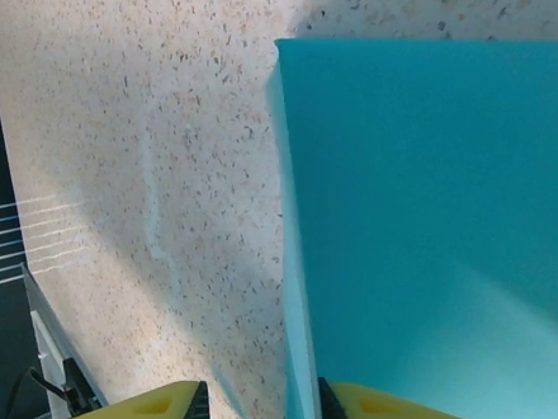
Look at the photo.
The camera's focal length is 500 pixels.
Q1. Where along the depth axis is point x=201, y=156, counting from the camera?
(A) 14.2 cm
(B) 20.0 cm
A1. (B)

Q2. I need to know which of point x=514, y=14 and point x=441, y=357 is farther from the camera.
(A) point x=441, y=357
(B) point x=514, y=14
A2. (A)

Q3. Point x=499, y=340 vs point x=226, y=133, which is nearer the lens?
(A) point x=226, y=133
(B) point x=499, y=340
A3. (B)

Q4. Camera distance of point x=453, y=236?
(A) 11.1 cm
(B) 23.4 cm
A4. (A)

